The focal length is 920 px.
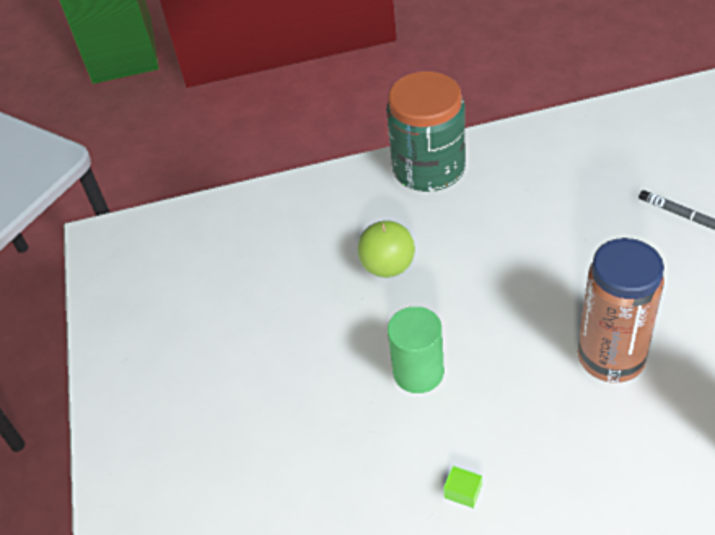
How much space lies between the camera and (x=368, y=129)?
92.27 inches

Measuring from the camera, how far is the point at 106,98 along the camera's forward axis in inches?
99.62

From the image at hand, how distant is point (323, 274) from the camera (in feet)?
3.260

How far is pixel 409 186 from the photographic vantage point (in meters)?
1.051

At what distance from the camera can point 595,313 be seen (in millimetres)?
805

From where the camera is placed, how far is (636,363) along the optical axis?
0.844m

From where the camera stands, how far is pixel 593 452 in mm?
828

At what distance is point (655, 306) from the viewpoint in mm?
788

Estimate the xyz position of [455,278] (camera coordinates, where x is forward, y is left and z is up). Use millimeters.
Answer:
(971, -104, -12)

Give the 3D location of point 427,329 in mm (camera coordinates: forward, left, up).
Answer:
(843, -64, -56)

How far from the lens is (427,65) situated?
2.487 meters

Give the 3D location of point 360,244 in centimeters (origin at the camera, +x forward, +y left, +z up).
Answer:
(95.6, -0.4, 2.4)
